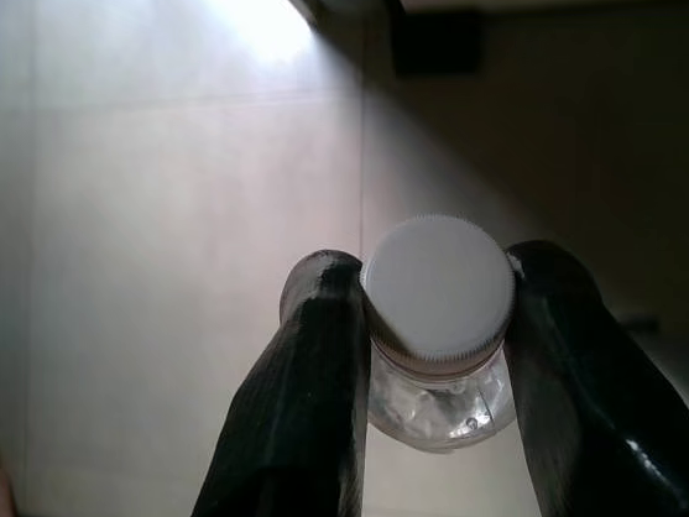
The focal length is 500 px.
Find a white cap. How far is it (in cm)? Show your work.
Position in the image: (436, 278)
Endpoints: (426, 217), (454, 375)
Size in pixels = sqrt((454 - 426)^2 + (375 - 217)^2) = 160 px
Actual size ≈ 2.9 cm
Depth = focal length * actual size / size in pixels = 500 * 2.9 / 160 = 9.1 cm
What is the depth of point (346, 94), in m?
0.69
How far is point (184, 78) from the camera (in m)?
0.76
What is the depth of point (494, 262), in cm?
8.9
